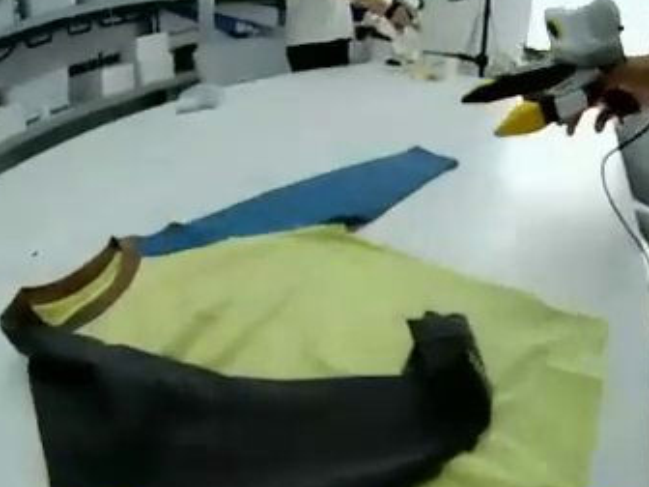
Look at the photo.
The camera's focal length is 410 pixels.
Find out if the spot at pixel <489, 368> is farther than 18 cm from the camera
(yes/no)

yes

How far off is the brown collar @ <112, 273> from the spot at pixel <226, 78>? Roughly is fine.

I'd say 126 cm.

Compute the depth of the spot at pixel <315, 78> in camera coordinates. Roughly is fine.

Its depth is about 138 cm.

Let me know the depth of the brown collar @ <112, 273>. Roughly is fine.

The depth is 33 cm.

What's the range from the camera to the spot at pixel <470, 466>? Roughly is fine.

17 cm from the camera.

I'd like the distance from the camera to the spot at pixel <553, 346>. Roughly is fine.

It's roughly 25 cm from the lens.

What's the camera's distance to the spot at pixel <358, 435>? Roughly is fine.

The depth is 19 cm.

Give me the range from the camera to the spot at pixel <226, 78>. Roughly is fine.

The camera is 140 cm from the spot at pixel <226, 78>.

